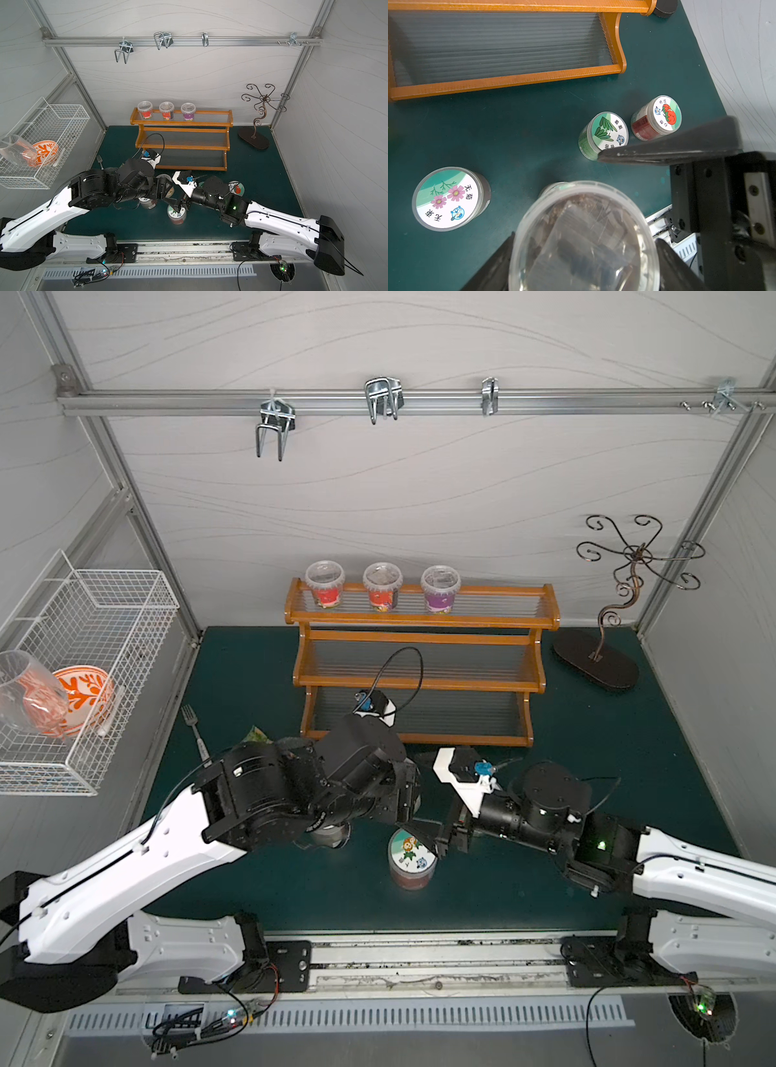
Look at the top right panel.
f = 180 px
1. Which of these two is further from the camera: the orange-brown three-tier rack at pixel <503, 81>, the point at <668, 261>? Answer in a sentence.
Comparing the point at <668, 261> and the orange-brown three-tier rack at pixel <503, 81>, the more distant object is the orange-brown three-tier rack at pixel <503, 81>.
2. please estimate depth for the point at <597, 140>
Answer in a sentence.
Seen from the camera, the point at <597, 140> lies at a depth of 34.2 cm.
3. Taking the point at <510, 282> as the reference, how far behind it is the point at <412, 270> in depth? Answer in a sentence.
Relative to the point at <510, 282>, the point at <412, 270> is further back by 22.7 cm.
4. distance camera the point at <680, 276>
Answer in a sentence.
Measured from the camera, the point at <680, 276> is 6.9 cm away.
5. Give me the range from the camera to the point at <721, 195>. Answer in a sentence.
By my estimate, the point at <721, 195> is 11.4 cm from the camera.
